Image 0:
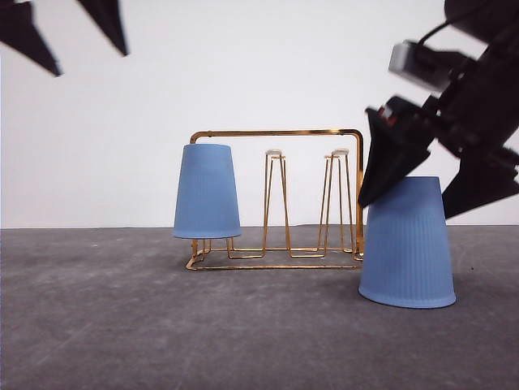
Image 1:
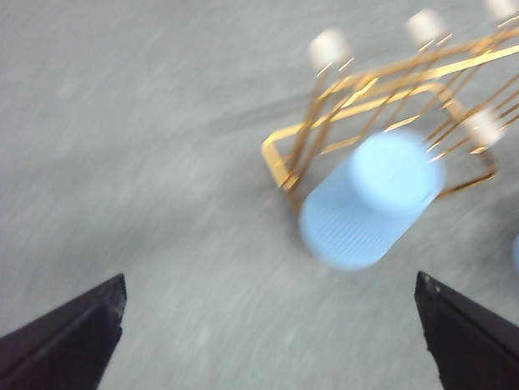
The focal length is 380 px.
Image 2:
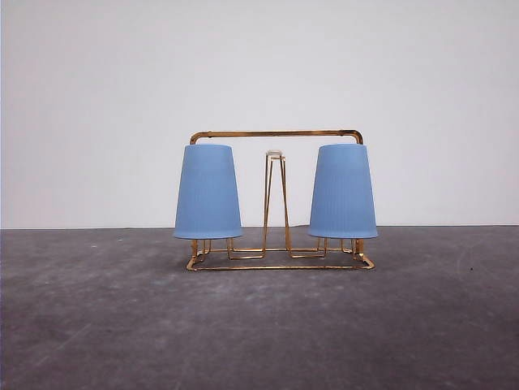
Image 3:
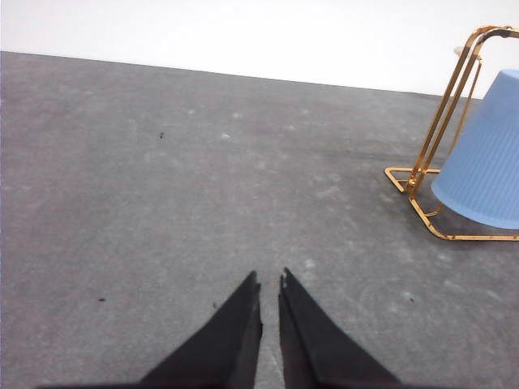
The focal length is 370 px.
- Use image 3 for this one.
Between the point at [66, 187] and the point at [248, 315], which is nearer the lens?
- Going with the point at [248, 315].
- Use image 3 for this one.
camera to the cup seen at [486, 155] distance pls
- Its depth is about 0.285 metres.
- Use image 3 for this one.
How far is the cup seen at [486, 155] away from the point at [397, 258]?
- It's about 0.107 metres.
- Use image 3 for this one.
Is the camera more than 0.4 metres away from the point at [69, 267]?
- no
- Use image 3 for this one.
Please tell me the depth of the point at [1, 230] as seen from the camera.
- The depth is 0.278 metres.
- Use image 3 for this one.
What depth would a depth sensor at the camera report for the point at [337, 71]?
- Depth: 0.704 metres.
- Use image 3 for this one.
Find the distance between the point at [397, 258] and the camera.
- It's 0.316 metres away.
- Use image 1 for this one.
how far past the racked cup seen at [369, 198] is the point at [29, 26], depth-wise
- Approximately 0.203 metres.
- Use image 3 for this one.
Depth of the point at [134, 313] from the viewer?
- Looks like 0.235 metres.
